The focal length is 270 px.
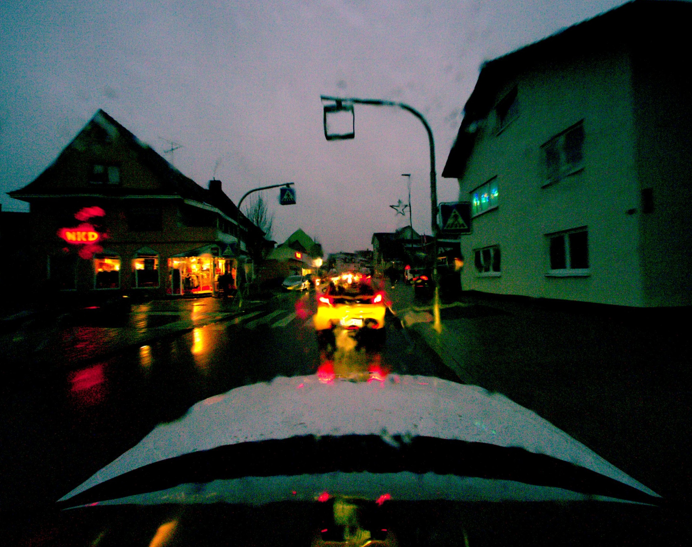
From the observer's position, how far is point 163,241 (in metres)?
19.0

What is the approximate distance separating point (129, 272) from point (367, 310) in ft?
65.5

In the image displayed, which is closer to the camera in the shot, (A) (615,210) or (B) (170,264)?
(A) (615,210)

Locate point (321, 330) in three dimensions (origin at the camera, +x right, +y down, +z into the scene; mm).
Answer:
(-561, 1293, 6143)

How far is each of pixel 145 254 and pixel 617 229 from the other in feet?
77.1

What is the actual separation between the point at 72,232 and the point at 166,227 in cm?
590

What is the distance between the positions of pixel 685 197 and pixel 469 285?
791 cm

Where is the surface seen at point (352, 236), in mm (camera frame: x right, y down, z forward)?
(158, -824, 6115)

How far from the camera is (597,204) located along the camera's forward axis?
21.6 ft

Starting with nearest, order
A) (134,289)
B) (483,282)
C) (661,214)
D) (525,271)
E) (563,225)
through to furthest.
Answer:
(661,214) → (563,225) → (525,271) → (483,282) → (134,289)

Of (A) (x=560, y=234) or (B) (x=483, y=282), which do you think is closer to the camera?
(A) (x=560, y=234)

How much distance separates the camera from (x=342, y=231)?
605 cm

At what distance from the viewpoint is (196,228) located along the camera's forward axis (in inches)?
760

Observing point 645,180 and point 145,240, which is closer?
point 645,180

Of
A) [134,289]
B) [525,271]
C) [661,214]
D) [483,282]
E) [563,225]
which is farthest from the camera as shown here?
[134,289]

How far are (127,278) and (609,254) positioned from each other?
24.8 meters

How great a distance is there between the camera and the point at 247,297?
16.1 metres

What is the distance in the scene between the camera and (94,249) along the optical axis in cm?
1860

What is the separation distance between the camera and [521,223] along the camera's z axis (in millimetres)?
9333

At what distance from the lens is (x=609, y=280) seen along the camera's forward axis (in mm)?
6319

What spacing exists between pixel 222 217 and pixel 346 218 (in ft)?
59.1

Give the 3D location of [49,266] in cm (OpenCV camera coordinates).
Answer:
(-1896, -45, 1751)

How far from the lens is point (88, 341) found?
672cm
